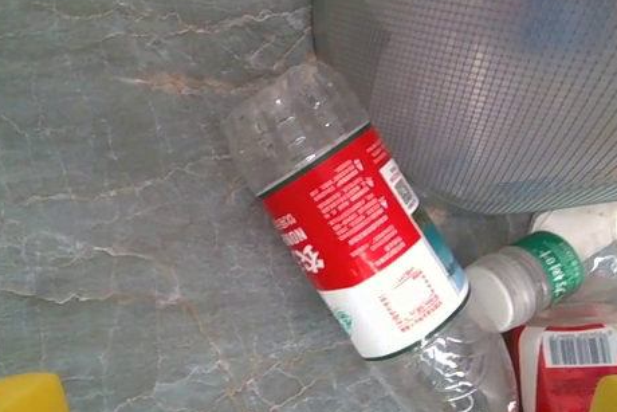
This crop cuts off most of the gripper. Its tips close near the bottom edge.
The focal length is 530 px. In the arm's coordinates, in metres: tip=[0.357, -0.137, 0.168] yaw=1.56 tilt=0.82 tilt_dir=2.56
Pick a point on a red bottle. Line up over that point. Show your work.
Red bottle: pixel (361, 242)
Spot straight below the gripper: (150, 354)
Offset right in the image ≈ 0.072 m
Offset up in the image ≈ 0.046 m
Image right, in the arm's axes = (cos(yaw), sin(yaw)) = (cos(1.56), sin(1.56)) = (0.011, 1.000)
Image up, in the arm's axes = (-sin(yaw), cos(yaw)) = (-1.000, 0.011)
Move = offset right × image right + offset up × image up = 0.072 × (0.011, 1.000) + 0.046 × (-1.000, 0.011) = (-0.045, 0.073) m
Target = tip + move = (0.357, -0.137) + (-0.045, 0.073) = (0.312, -0.064) m
Distance to move = √((-0.045)² + 0.073²) = 0.086 m
Lined up before the move (within 0.02 m)? 0.086 ≥ 0.02, so no
